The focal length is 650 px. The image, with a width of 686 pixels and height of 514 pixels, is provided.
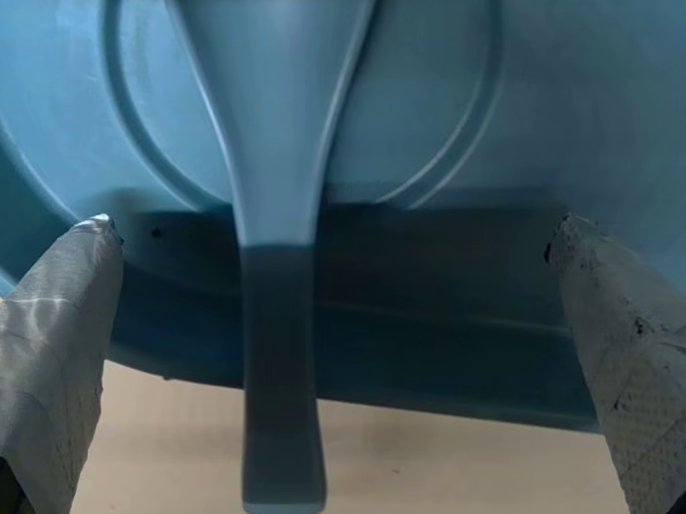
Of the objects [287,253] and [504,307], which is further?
[504,307]

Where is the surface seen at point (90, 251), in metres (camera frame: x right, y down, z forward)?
(-0.048, -0.001, 0.120)

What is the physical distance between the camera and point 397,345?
15.0 centimetres

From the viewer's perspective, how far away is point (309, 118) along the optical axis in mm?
118

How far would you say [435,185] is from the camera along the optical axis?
145mm

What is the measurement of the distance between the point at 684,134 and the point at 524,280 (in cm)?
4.4

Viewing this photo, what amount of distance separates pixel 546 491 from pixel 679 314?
0.15 metres

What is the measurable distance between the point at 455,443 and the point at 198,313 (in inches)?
4.63

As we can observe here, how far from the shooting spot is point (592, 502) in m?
0.24

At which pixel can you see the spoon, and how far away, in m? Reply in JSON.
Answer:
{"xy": [280, 208], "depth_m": 0.123}

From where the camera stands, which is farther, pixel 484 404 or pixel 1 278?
pixel 484 404

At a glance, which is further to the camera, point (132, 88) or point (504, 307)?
point (504, 307)

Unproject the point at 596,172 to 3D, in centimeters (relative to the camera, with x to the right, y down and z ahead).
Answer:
(5.4, -1.8, 14.6)

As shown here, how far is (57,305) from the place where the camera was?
0.10 m

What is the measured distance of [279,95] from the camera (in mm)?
116

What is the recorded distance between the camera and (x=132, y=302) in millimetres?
137

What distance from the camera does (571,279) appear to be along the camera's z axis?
0.13 m

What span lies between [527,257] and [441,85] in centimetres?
4.5
